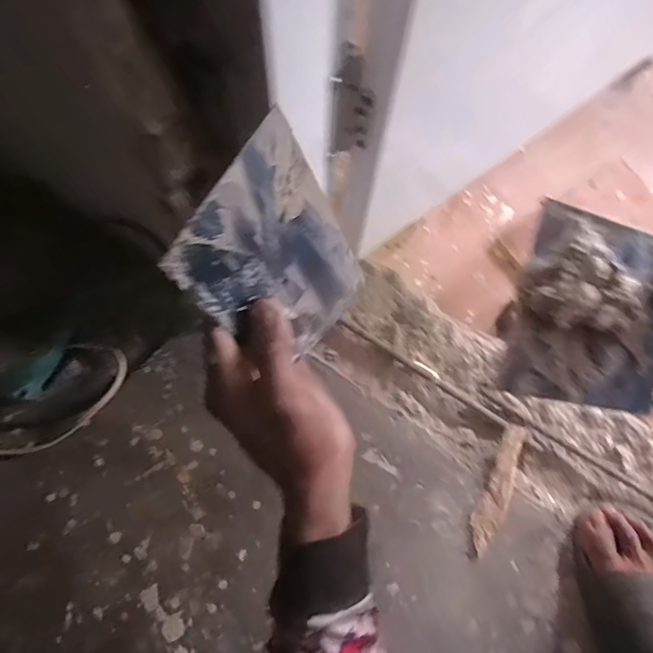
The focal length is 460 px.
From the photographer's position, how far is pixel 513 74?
0.999m

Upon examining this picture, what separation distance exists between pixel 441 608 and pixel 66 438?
0.463m

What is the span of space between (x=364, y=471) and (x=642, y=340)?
320mm

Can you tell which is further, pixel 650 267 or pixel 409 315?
pixel 409 315

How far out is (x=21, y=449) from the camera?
0.539 metres

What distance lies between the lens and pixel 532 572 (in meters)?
0.508

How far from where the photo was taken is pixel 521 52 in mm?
974

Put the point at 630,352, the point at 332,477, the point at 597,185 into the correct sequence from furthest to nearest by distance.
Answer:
the point at 597,185
the point at 630,352
the point at 332,477

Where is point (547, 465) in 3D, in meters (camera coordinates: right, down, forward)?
(0.263, 0.165, 0.554)

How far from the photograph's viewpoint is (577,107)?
40.37 inches

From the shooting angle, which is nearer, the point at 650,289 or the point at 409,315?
the point at 650,289

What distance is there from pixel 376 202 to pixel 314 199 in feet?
2.592

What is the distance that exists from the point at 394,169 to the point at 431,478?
2.358 feet

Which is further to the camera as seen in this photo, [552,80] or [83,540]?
[552,80]

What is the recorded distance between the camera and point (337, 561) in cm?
29.9

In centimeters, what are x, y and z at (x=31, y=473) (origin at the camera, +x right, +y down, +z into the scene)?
(-33.9, 16.9, 53.3)

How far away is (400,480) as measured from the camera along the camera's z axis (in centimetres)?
53.4

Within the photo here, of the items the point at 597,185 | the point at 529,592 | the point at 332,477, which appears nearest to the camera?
the point at 332,477

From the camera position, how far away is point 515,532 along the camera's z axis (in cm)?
51.9

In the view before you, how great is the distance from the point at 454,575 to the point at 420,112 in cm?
89.1

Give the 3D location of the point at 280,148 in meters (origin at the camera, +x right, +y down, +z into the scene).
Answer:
(-0.024, -0.094, 0.245)

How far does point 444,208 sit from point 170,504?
2.467 ft

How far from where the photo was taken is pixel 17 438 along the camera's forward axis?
1.792 feet
